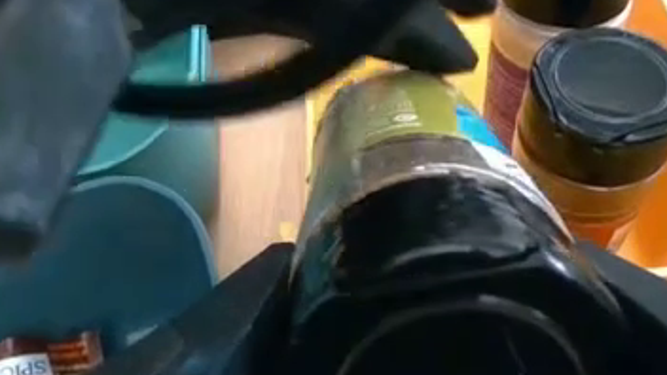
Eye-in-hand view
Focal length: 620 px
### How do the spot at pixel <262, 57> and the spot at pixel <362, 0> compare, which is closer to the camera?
spot at pixel <362, 0>

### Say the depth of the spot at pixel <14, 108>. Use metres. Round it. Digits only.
0.07

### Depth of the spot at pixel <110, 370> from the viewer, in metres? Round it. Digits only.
0.07

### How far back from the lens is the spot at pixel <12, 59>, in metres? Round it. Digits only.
0.07

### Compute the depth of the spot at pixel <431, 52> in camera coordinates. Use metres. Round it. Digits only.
0.14

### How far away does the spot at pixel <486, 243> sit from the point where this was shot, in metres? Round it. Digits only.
0.07

